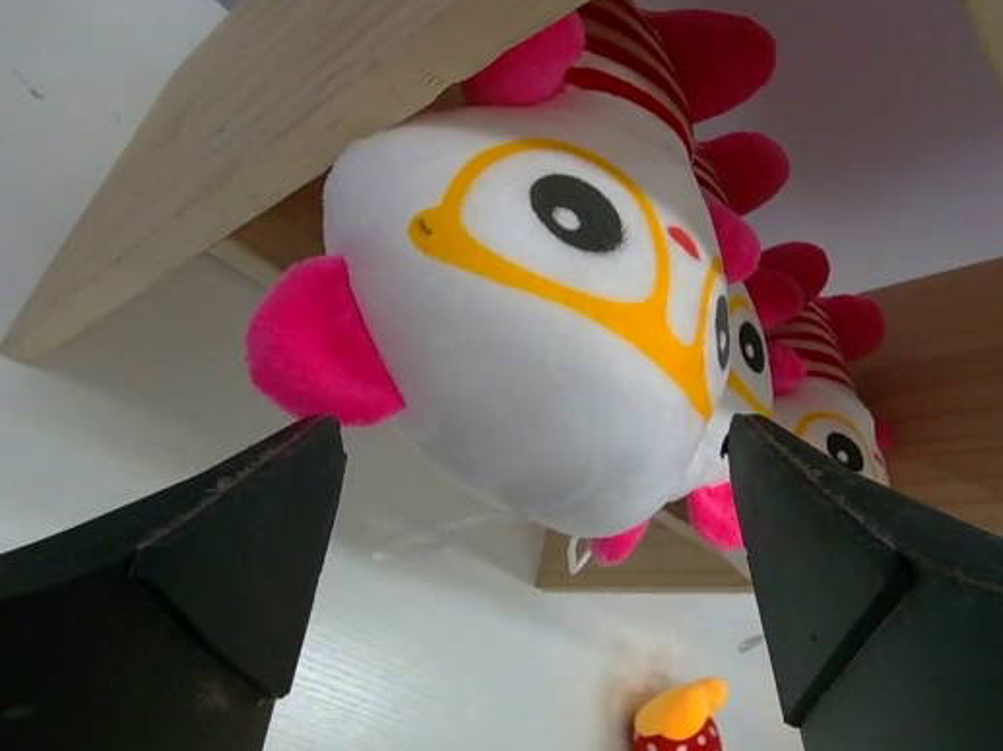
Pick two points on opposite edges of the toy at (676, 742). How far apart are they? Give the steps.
True span ≈ 7.2 cm
Endpoints: (632, 748), (721, 738)
Span in pixels = √((721 - 632)² + (748 - 738)²) = 90 px
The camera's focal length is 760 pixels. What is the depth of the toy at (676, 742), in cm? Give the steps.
Depth = focal length · true span / span in pixels = 760 · 7.2 / 90 = 60.8 cm
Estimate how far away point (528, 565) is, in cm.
58.3
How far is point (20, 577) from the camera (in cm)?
7.2
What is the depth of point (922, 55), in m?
0.422
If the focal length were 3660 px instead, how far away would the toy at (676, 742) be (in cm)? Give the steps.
Depth = focal length · true span / span in pixels = 3660 · 7.2 / 90 = 292.8 cm
